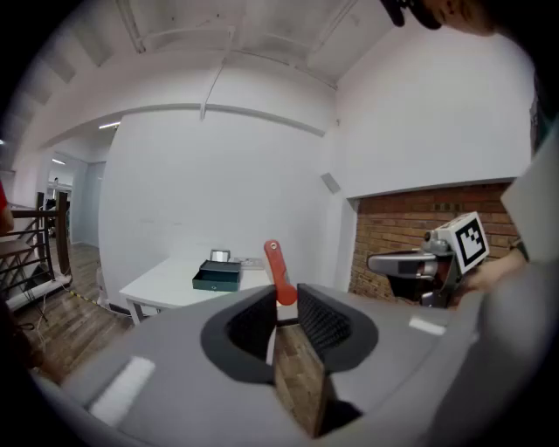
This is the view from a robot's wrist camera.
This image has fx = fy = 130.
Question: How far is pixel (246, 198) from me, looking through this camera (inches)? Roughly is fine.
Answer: 41 in

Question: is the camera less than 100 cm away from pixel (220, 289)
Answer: Yes

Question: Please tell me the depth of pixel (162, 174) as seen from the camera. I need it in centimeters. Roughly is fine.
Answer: 81 cm

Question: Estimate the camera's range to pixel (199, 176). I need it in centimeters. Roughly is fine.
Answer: 91 cm

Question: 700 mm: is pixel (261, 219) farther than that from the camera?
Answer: Yes

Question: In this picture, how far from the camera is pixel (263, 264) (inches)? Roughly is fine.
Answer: 38 in

